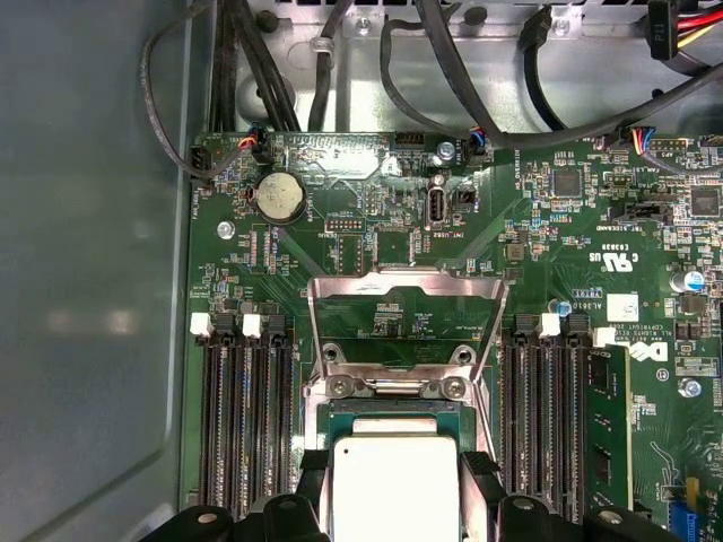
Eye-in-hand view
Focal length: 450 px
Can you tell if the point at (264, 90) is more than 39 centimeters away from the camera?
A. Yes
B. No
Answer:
B
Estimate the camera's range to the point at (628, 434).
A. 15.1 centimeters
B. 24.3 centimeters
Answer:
A
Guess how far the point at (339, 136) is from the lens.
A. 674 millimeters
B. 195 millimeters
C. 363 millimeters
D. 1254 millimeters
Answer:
B
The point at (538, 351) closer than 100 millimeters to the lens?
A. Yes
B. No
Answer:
B
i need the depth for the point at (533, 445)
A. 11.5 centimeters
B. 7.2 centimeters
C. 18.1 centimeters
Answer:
C
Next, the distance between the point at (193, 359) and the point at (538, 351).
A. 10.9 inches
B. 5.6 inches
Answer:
B
